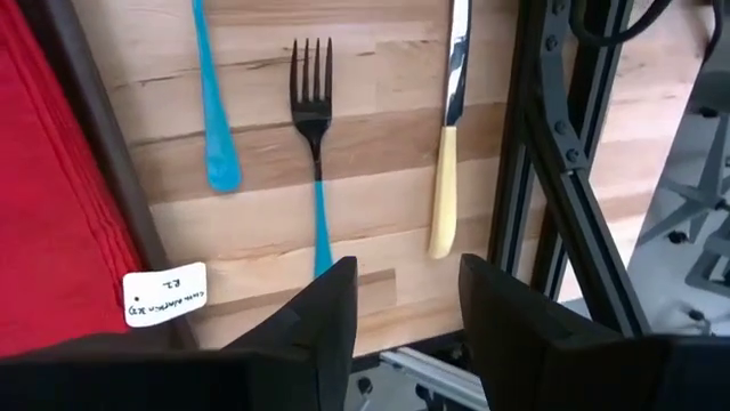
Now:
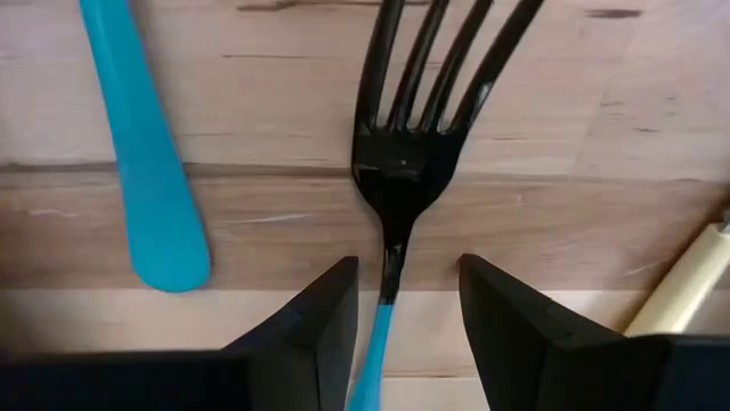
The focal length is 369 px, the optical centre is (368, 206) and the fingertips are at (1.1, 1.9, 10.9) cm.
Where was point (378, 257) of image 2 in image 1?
[310, 163]
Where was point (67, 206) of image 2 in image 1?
[181, 154]
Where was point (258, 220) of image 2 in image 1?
[259, 151]
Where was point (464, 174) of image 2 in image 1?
[336, 117]
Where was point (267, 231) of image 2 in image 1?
[263, 156]
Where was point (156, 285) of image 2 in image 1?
[217, 189]
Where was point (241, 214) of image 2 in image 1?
[251, 148]
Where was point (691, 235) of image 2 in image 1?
[438, 133]
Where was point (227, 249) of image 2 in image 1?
[247, 168]
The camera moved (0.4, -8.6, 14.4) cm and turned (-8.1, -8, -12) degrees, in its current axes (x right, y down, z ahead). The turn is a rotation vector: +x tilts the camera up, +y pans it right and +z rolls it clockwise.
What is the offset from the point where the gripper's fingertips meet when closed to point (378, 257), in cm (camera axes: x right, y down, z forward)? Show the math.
In image 1: (310, 163)
Lens distortion: small
Corrected for the turn = (310, 163) rotated by (8.1, 8, 12) degrees = (377, 104)
Shift in y = 104 - 257 = -153 px
Pixels from centre = 104 - 206 = -102 px
Depth = (focal length * move down - pixels from centre * move ahead) / shift = (369 * (-8.6) - (-102) * 14.4) / (-153) = (-3173.4 - (-1468.8)) / (-153) = -1704.6 / (-153) = 11.1 cm
Right of the camera = (x - centre x) * depth / focal length = (378 - 368) * 11.1 / 369 = 0.3 cm
Down from the camera = (y - centre y) * depth / focal length = (257 - 206) * 11.1 / 369 = 1.5 cm
From the fingertips = (right, down, depth) - fingertips = (0.3, 1.5, 11.1) - (1.1, 1.9, 10.9) = (-0.8, -0.4, 0.2) cm
Between the fingers? yes
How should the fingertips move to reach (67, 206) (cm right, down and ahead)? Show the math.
In image 1: (181, 154)
Lens distortion: small
Corrected for the turn = (181, 154) rotated by (8.1, 8, 12) degrees = (256, 72)
Shift in x = 256 - 67 = 189 px
Pixels from centre = 256 - 368 = -112 px
Depth = (focal length * move right - pixels from centre * move ahead) / shift = (369 * 0.4 - (-112) * 14.4) / 189 = (147.6 - (-1612.8)) / 189 = 1760.4 / 189 = 9.3 cm
Right of the camera = (x - centre x) * depth / focal length = (67 - 368) * 9.3 / 369 = -7.6 cm
Down from the camera = (y - centre y) * depth / focal length = (206 - 206) * 9.3 / 369 = 0.0 cm
From the fingertips = (right, down, depth) - fingertips = (-7.6, 0.0, 9.3) - (1.1, 1.9, 10.9) = (-8.7, -1.9, -1.6) cm
Between the fingers? no
